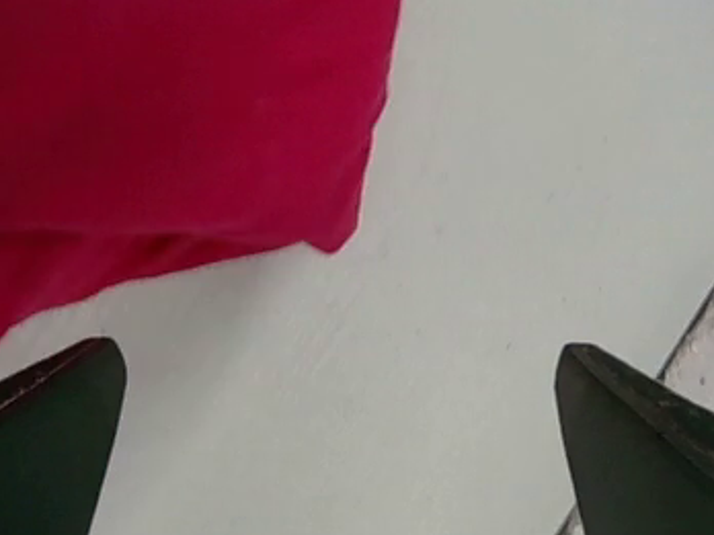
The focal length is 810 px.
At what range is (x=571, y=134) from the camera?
326mm

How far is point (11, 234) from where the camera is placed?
19.0 centimetres

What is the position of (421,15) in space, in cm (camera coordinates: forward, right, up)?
(26.3, 2.1, 8.3)

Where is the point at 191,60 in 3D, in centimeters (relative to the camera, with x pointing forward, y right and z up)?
(19.0, -3.9, 4.9)

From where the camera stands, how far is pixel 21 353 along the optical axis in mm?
218

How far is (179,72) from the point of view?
0.623 ft

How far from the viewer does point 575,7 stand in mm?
305

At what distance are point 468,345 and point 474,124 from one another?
0.299ft

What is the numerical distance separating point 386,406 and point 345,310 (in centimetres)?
5.0

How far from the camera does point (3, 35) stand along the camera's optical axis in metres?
0.17

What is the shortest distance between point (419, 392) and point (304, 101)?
0.14m

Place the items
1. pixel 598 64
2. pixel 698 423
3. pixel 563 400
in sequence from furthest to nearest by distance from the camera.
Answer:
pixel 598 64 → pixel 563 400 → pixel 698 423

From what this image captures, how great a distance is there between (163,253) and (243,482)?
0.328ft

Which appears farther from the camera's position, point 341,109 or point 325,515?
point 325,515

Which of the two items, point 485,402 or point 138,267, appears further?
point 485,402

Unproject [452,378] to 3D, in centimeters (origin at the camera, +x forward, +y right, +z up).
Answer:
(32.7, 3.9, -4.5)

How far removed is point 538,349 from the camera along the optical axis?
35.6cm

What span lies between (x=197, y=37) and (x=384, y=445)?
0.604 ft

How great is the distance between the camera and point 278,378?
274 millimetres

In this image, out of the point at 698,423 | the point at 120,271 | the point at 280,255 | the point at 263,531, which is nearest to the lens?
the point at 698,423

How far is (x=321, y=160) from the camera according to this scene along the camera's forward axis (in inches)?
9.04

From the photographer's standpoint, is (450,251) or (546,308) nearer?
(450,251)

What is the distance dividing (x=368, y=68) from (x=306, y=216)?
4.6 centimetres
